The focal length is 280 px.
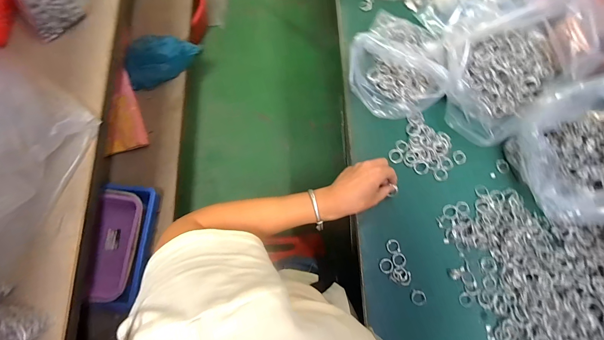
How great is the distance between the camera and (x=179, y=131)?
1031 millimetres

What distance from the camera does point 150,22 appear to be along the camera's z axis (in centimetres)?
116.6

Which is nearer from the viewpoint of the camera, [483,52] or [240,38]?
[483,52]

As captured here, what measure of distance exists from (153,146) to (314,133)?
2.063 ft

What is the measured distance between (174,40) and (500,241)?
117.7cm

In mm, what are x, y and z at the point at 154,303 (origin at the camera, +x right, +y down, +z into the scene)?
(-101, 91, 189)

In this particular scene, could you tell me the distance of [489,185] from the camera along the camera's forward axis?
0.471 metres

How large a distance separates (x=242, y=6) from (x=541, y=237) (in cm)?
147.9

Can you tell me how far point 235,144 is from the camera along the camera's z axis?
124.7 cm

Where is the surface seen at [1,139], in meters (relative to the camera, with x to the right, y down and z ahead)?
(-0.641, -0.066, 0.593)

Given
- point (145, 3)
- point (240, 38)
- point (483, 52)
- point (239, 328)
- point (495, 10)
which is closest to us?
point (239, 328)

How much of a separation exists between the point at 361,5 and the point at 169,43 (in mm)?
793

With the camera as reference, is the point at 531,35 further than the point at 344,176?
Yes

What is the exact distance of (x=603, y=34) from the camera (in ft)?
1.271

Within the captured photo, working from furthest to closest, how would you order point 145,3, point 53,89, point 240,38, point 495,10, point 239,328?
point 240,38
point 145,3
point 53,89
point 495,10
point 239,328

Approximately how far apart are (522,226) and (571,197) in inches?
3.25

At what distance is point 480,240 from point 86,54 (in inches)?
36.72

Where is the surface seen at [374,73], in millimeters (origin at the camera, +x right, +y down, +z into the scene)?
(133, -177, 506)

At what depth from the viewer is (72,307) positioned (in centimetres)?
56.2

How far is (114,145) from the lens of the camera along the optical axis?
990 millimetres

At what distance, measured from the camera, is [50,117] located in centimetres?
61.0

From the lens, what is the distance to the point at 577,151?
41.7 centimetres
